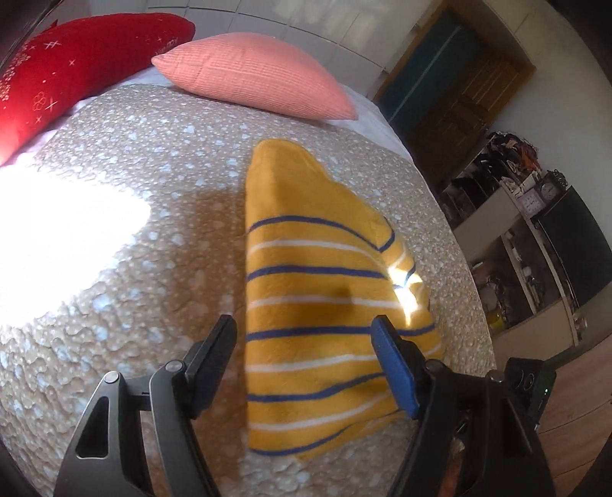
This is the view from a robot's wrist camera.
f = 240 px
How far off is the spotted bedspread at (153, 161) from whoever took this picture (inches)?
Roughly 9.6 inches.
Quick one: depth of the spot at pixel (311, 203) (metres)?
It's 0.221 metres away.
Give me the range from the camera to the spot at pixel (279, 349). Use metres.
0.142 metres or so.
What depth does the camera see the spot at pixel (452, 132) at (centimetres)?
Around 224.6 centimetres.
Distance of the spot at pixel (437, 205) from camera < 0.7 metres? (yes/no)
Yes
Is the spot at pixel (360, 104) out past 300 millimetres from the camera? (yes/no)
Yes
